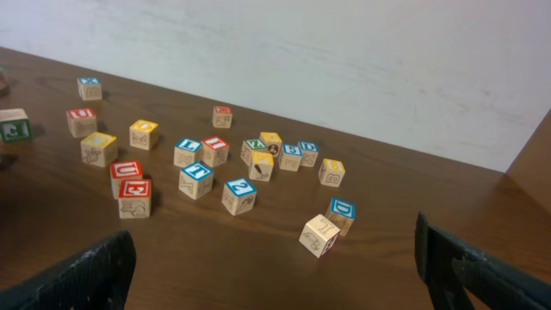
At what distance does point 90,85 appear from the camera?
479 mm

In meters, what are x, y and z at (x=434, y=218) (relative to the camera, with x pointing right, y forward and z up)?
(0.253, 0.436, -0.101)

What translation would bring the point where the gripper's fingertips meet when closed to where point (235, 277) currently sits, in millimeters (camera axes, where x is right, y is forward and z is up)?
(-36, 175, -85)

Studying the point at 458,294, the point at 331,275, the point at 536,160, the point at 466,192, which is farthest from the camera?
the point at 536,160

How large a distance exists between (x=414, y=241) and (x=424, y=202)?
0.112 meters

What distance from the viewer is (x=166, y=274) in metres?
0.257

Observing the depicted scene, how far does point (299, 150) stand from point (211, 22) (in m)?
0.313

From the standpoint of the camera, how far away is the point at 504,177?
63.5 cm

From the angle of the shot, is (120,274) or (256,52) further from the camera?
(256,52)

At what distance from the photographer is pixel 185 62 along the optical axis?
0.584 meters

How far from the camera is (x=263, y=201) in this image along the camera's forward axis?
372mm

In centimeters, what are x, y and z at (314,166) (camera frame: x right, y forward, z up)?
(7.1, 48.0, -2.2)

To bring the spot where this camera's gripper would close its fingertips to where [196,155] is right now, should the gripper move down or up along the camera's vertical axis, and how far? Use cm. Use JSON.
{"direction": "up", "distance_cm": 3.3}

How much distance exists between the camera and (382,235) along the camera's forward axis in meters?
0.372

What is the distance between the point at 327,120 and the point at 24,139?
52.3 centimetres

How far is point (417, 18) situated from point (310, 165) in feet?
1.137

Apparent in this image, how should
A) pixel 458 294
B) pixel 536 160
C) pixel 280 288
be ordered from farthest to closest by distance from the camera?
1. pixel 536 160
2. pixel 280 288
3. pixel 458 294

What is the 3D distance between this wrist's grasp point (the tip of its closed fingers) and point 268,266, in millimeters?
212

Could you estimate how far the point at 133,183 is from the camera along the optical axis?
300mm

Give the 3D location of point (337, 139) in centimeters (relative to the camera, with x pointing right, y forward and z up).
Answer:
(13.7, 59.2, 2.9)

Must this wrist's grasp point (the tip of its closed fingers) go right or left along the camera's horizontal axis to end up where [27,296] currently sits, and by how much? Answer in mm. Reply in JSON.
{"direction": "left", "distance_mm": 49}

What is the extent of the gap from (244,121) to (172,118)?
0.136m

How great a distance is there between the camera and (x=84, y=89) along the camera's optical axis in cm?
47.6

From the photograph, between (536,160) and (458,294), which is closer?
(458,294)

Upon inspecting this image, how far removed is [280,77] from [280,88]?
2.2 centimetres

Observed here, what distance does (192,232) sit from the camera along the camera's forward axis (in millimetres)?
303

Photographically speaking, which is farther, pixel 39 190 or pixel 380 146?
pixel 380 146
